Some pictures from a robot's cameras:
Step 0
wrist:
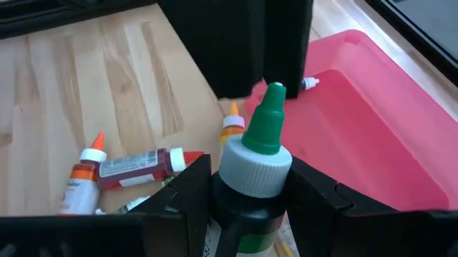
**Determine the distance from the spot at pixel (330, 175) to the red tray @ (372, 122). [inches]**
4.2 inches

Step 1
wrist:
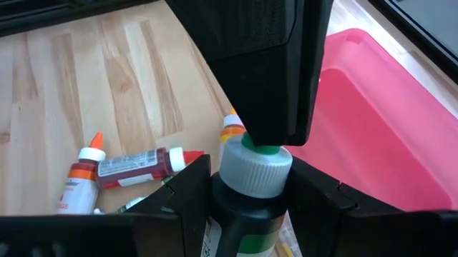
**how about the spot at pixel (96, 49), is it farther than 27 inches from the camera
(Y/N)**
N

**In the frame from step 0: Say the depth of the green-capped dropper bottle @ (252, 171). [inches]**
3.3 inches

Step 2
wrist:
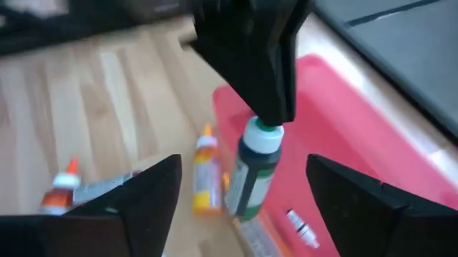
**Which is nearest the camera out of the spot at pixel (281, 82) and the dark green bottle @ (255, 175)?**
the spot at pixel (281, 82)

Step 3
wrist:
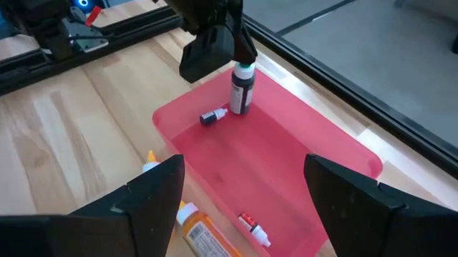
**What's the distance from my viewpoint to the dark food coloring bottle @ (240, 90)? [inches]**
13.9 inches

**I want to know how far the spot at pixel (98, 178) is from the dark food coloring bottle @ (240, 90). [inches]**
9.5 inches

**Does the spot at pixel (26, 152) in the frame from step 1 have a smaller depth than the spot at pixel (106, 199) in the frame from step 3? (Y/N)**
N

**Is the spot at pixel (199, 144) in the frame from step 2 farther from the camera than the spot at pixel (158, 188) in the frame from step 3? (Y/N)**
Y

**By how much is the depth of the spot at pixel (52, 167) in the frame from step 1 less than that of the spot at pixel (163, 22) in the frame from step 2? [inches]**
7.4 inches

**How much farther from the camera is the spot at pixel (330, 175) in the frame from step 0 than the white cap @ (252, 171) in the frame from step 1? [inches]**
8.0 inches

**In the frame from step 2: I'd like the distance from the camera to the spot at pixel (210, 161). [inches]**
11.3 inches

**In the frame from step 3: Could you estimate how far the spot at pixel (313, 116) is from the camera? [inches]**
14.5 inches

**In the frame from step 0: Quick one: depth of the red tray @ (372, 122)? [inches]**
12.7 inches

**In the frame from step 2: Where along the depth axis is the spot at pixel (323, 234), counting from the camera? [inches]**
11.0 inches

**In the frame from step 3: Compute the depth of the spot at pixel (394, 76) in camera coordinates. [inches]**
69.7 inches

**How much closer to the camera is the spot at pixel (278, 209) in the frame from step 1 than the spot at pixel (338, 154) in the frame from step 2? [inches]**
9.8 inches

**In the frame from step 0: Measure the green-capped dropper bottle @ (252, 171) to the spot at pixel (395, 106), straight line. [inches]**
13.5 inches

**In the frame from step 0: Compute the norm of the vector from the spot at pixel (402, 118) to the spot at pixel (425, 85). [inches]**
3.3 inches

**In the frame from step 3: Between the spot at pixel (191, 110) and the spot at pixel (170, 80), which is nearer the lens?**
the spot at pixel (191, 110)

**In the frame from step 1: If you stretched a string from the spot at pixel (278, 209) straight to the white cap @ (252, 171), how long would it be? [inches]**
0.8 inches

